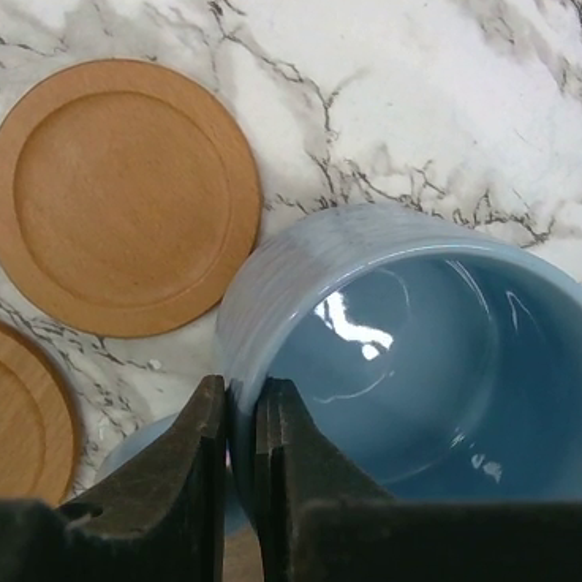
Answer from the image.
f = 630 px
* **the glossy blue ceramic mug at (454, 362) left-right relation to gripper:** right
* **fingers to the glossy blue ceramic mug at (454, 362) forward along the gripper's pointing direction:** 3.2 centimetres
